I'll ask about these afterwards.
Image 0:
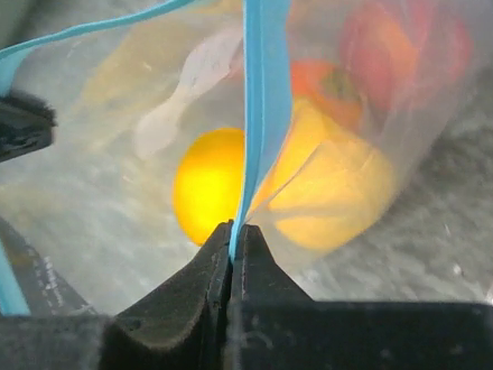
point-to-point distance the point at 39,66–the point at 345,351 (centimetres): 51.4
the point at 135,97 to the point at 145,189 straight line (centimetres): 8.5
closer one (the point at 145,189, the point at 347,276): point at 347,276
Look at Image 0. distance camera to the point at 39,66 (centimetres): 48.3
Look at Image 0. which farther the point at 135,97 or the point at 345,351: point at 135,97
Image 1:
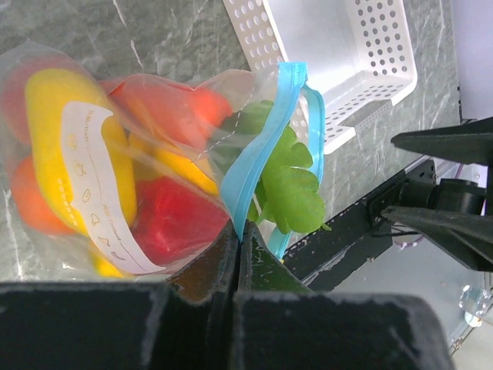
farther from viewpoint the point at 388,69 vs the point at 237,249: point at 388,69
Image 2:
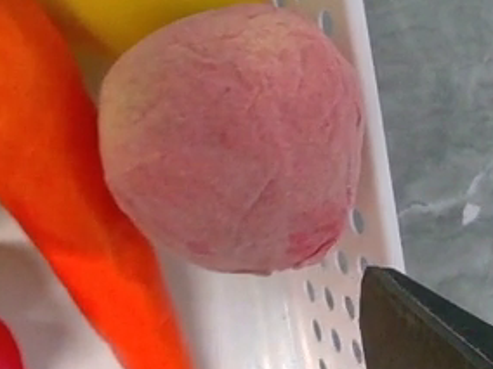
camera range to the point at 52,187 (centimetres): 21.3
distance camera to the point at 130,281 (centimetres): 23.5
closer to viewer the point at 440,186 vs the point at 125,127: point at 125,127
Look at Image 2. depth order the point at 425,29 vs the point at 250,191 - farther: point at 425,29
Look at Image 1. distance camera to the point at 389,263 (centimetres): 62.2
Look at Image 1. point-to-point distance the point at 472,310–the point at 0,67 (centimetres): 102.3
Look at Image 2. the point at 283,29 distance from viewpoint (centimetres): 19.1
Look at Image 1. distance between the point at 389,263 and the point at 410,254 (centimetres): 6.8
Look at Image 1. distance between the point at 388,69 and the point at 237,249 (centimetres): 46.5
